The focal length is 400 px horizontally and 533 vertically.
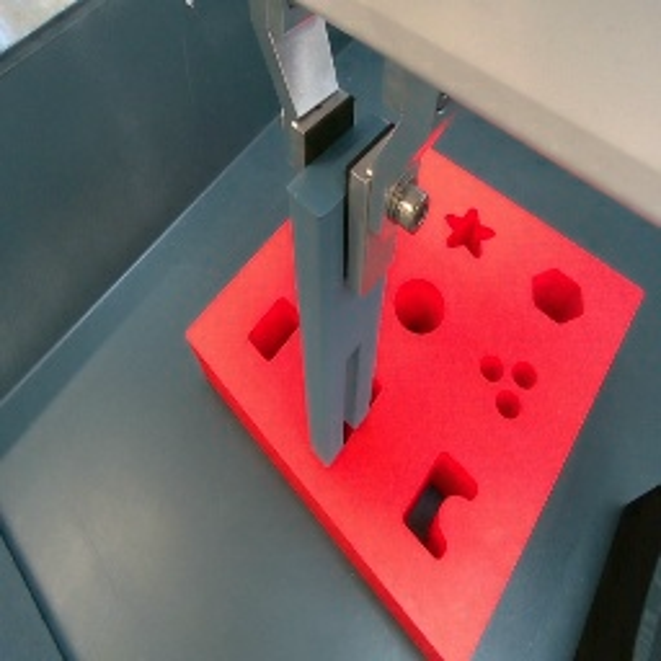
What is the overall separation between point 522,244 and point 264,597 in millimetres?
258

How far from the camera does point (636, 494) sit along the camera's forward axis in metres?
0.27

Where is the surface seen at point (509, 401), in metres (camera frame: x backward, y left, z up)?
(-0.253, -0.118, -0.034)

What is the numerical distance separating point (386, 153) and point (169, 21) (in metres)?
0.33

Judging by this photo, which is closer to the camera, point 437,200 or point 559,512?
point 559,512

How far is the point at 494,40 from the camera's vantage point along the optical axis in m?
0.07

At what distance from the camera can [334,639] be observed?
244 millimetres

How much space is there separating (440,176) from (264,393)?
195mm

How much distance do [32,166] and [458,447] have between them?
0.34 meters

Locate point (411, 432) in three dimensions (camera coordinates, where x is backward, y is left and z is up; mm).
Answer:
(-244, -54, -46)

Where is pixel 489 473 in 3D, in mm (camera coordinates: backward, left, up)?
(-230, -96, -62)

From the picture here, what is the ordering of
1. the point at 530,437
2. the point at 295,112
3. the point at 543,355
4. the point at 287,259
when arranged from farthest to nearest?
1. the point at 287,259
2. the point at 543,355
3. the point at 530,437
4. the point at 295,112

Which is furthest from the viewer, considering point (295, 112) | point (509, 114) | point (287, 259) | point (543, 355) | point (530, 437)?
point (287, 259)

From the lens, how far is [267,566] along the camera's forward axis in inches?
10.39

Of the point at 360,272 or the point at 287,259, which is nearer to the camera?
the point at 360,272

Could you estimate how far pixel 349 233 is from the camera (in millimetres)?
132

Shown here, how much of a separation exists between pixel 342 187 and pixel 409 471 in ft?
0.50

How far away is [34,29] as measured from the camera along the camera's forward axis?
0.29 metres

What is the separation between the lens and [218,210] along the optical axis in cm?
40.2

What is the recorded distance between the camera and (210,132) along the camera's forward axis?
0.40m

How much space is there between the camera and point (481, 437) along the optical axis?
239 mm

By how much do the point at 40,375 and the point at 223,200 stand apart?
20.1 cm
